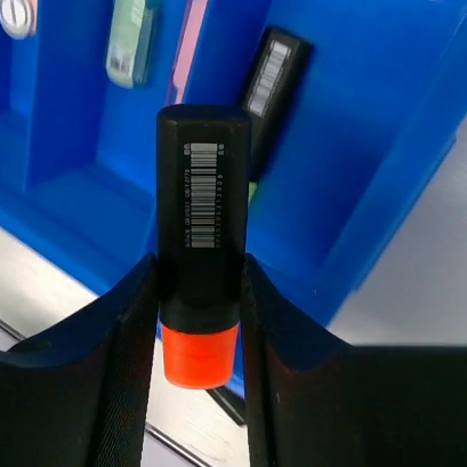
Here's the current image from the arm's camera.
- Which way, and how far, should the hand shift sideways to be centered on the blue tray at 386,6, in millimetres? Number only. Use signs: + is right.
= 74
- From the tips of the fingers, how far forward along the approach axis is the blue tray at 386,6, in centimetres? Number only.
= 10.2
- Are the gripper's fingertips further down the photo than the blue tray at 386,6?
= yes
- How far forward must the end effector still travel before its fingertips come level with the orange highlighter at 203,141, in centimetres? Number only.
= 1.0
